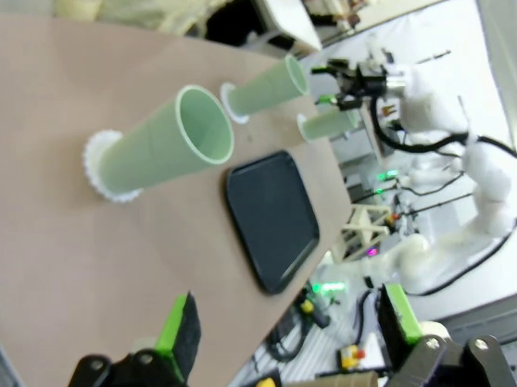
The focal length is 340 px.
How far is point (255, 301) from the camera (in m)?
0.58
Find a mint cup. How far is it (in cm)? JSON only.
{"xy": [162, 140], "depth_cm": 32.3}
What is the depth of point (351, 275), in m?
1.09
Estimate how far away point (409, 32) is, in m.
2.75
